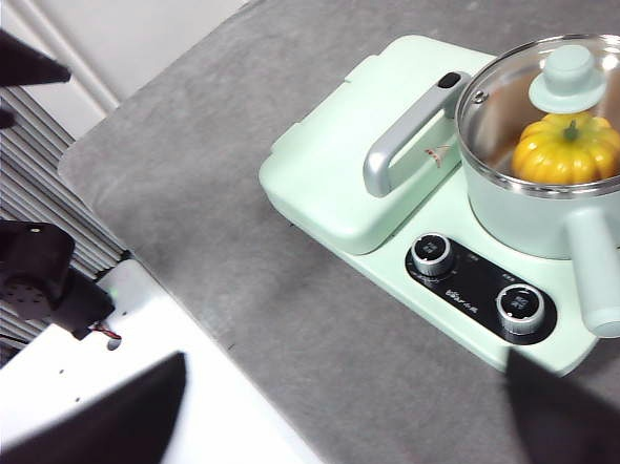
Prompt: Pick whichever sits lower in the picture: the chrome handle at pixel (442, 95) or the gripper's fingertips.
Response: the gripper's fingertips

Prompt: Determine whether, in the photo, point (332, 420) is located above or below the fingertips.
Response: below

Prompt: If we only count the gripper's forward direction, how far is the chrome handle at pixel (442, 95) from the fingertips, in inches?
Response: 13.2

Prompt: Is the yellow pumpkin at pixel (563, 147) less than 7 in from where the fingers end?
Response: no

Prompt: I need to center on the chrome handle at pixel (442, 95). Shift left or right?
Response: right

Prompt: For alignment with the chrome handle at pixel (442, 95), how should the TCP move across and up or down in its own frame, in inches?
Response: right by 3.4 and up by 1.9

